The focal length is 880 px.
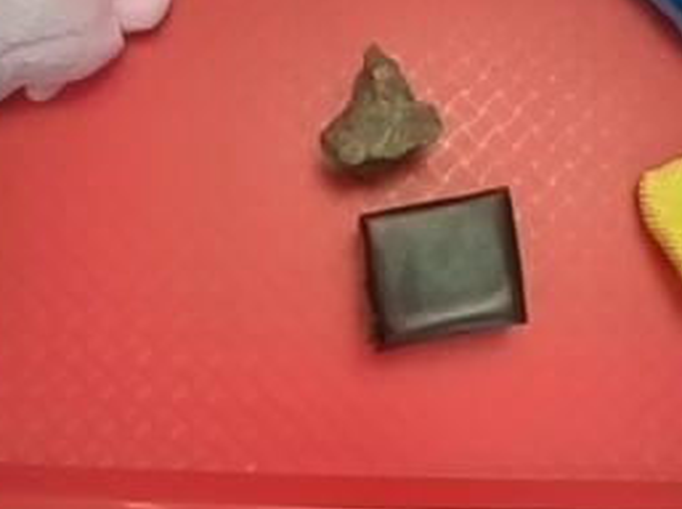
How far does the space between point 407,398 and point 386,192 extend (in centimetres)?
6.7

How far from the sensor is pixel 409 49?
0.292m

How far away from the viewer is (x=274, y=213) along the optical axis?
0.939 feet

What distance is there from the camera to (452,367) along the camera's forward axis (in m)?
0.281

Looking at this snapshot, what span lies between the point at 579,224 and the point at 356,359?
0.281 feet

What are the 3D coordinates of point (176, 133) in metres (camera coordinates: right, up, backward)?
(-0.054, 0.039, -0.289)

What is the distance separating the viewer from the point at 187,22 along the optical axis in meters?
0.294

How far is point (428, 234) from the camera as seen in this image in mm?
261

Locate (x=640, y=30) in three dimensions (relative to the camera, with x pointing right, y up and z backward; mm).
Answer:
(102, 76, -294)

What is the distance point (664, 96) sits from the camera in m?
0.291

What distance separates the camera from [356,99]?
0.861 ft

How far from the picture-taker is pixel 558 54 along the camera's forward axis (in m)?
0.293

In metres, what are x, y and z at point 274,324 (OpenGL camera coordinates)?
(-0.021, -0.022, -0.282)

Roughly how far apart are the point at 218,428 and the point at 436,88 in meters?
0.131

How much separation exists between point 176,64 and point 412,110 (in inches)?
3.29

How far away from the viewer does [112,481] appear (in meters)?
0.271

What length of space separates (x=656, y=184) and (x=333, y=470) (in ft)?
0.461

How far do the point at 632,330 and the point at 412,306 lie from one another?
0.259ft
